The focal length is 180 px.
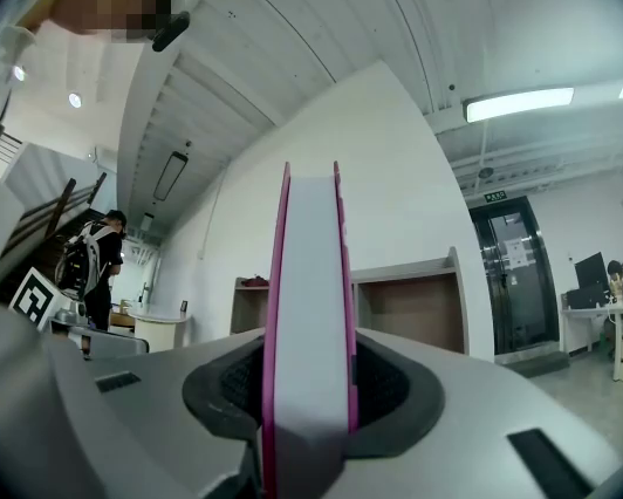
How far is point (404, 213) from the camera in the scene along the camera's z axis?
57.1 centimetres

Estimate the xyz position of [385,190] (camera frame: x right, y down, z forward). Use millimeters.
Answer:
(292, -230, 638)

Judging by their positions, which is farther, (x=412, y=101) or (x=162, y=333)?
(x=162, y=333)

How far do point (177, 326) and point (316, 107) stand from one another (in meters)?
2.00

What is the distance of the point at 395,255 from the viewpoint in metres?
0.56

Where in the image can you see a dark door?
(514, 279)

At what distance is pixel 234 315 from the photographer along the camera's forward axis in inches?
31.21

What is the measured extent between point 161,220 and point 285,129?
3883 mm

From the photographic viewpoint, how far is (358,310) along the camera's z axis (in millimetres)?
445

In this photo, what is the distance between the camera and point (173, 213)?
3.12 meters

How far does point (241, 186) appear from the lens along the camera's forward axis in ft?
4.90

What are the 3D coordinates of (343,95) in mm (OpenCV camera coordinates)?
(232, -1106, 1003)

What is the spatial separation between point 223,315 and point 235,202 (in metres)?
0.95

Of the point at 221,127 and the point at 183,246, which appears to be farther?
the point at 183,246

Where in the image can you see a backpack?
[93,254]

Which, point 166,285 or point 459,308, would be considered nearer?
point 459,308

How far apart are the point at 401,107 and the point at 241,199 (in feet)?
4.31

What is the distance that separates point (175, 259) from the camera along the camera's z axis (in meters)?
2.47

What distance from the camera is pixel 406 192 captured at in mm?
583
